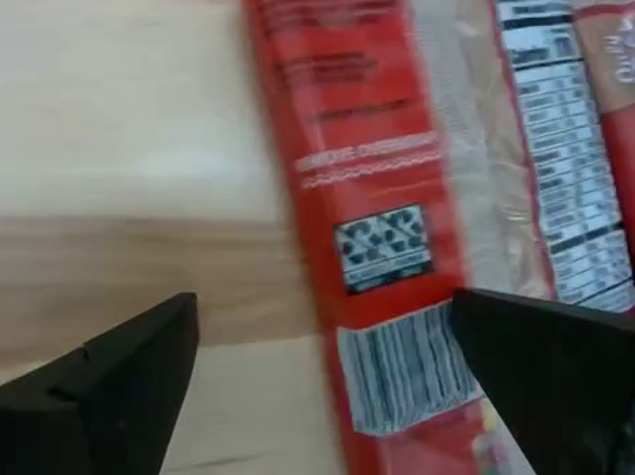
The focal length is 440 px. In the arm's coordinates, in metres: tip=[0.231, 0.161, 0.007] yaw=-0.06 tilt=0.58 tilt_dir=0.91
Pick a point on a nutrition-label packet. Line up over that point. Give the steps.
Nutrition-label packet: at (579, 211)
Spot straight below the gripper: (322, 311)
Offset right in the picture ≈ 0.078 m
Offset up in the picture ≈ 0.028 m
Picture right, in the arm's axes = (cos(yaw), sin(yaw)) = (cos(-0.06), sin(-0.06)) = (0.998, -0.060)
Picture up, in the arm's axes = (-sin(yaw), cos(yaw)) = (0.060, 0.998)
Move = offset right × picture right + offset up × picture up = 0.078 × (0.998, -0.060) + 0.028 × (0.060, 0.998) = (0.080, 0.023) m
Target = tip + move = (0.231, 0.161) + (0.080, 0.023) = (0.311, 0.184) m
Distance to move = √(0.080² + 0.023²) = 0.083 m
Lined up before moving (within 0.02 m)? 0.083 ≥ 0.02, so no
